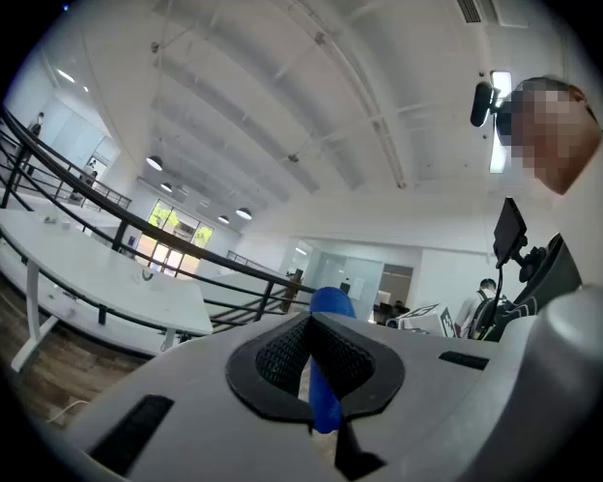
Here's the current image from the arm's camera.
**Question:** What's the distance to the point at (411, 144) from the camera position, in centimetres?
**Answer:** approximately 179.5 cm

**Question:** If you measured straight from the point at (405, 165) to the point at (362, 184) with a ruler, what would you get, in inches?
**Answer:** approximately 52.8 in

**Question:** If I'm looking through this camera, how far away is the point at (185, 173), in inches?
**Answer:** approximately 221.0 in

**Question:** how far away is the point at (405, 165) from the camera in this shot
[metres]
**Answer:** approximately 2.140 m

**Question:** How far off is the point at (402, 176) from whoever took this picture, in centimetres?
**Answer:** approximately 237.6 cm

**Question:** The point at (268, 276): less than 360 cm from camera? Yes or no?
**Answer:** yes

